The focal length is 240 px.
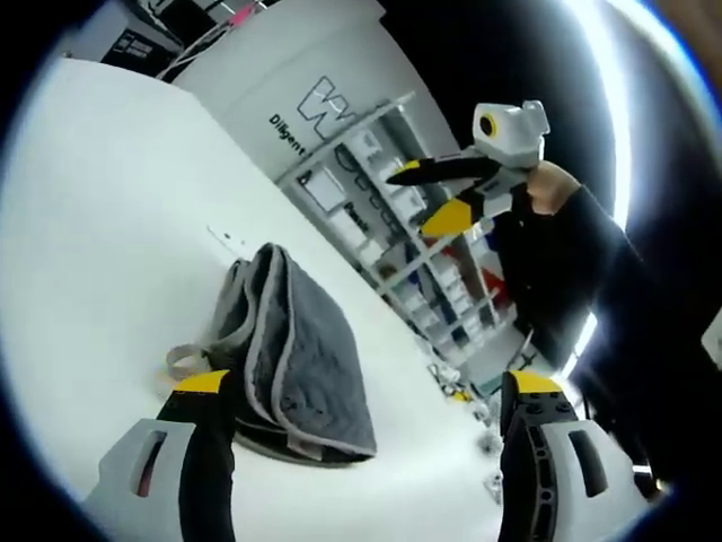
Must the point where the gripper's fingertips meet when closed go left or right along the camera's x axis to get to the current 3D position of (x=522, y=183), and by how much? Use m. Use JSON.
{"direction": "right", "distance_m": 0.161}

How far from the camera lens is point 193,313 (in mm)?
163

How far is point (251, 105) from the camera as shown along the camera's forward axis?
1.776 m

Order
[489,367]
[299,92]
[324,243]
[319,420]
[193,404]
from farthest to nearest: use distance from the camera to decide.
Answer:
[489,367], [299,92], [324,243], [319,420], [193,404]

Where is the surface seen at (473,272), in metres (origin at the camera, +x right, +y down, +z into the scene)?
(1.551, 0.038, 3.191)

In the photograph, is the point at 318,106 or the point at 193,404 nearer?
the point at 193,404

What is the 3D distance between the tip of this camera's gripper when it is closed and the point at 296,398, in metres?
0.057

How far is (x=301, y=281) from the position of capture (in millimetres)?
242

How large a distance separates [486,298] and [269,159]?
11.379 ft

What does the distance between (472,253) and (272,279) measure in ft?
9.896

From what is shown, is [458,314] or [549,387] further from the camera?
[458,314]

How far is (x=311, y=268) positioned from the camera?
1.817ft

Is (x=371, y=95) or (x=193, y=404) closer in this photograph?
(x=193, y=404)

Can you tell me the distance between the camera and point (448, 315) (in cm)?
387.2

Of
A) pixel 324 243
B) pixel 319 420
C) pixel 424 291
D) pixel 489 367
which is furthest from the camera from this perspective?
pixel 489 367

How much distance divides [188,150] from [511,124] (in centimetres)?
50.1

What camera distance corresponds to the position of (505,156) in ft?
0.631

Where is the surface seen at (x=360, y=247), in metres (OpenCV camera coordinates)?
(-0.050, -0.247, 2.664)

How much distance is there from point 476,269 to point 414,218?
1.088 m

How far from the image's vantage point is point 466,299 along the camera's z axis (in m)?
3.286

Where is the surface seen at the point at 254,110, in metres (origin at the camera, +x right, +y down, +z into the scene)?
(-1.108, -1.601, 1.820)

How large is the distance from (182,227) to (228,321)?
139 mm

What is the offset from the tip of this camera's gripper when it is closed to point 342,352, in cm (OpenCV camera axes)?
(-2.1, 3.5, 11.2)

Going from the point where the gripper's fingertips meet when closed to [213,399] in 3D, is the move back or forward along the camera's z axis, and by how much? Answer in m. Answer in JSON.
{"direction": "back", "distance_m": 0.052}

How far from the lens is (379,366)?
492mm

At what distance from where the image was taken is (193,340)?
0.476 ft

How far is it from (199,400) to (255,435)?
0.090m
